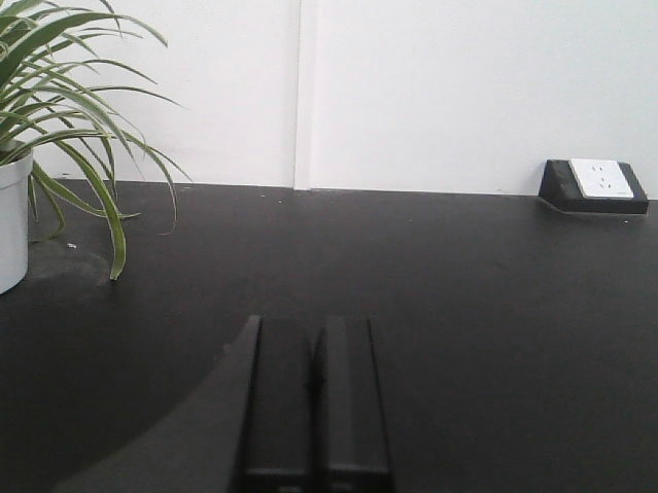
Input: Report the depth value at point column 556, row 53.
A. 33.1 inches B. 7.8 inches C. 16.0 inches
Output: A.
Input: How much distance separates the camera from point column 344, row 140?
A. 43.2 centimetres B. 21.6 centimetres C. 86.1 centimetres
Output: C.
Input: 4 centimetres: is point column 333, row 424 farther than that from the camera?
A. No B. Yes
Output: B.
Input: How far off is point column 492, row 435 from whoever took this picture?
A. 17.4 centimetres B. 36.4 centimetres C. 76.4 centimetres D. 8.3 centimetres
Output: B.
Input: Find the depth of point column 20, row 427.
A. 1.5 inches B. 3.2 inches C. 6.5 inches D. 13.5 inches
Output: D.
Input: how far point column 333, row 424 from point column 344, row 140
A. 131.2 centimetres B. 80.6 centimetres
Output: B.
